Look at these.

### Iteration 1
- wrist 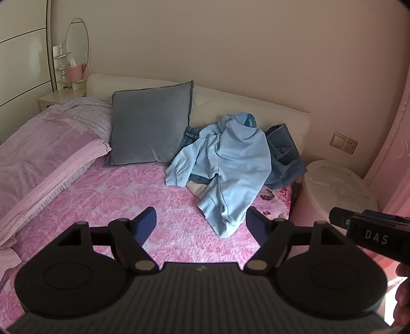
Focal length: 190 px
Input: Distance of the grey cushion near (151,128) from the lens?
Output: 73.7 cm, roughly.
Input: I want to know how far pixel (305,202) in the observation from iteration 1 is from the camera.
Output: 70.6 cm or so.

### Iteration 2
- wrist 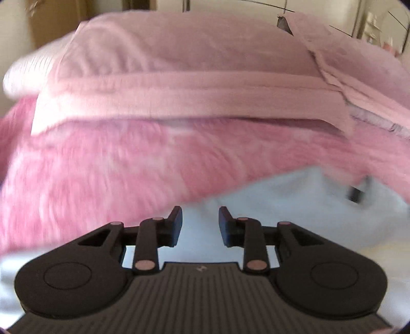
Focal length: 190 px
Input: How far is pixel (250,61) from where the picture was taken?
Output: Depth: 28.1 cm.
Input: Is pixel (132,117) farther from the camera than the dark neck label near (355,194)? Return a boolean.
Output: True
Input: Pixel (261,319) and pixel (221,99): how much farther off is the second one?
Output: By about 26.3 cm.

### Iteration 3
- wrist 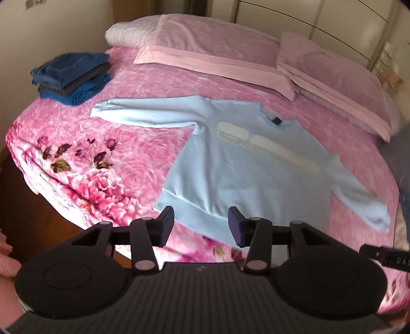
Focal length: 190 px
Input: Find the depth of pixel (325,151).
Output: 58.8 cm.
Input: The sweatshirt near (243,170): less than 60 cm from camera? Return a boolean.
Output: True
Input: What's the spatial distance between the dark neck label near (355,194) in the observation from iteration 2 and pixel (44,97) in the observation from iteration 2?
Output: The distance is about 59.6 cm.
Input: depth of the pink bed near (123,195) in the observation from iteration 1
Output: It's 65.0 cm away.
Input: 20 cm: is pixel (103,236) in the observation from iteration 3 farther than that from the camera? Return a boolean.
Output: False
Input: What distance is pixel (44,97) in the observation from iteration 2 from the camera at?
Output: Somewhere near 26.6 cm.
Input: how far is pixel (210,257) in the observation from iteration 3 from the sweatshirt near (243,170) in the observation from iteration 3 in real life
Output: ~22.9 cm
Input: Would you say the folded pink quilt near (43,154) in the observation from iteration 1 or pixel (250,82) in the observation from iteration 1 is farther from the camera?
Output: Pixel (250,82) in the observation from iteration 1 is the more distant one.
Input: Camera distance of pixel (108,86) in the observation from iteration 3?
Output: That's 61.8 cm.
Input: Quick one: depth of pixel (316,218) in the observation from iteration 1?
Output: It's roughly 64.7 cm from the lens.
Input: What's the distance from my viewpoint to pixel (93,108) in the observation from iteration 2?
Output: About 29.2 cm from the camera.
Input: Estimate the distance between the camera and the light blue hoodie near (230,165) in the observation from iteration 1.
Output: The depth is 65.7 cm.
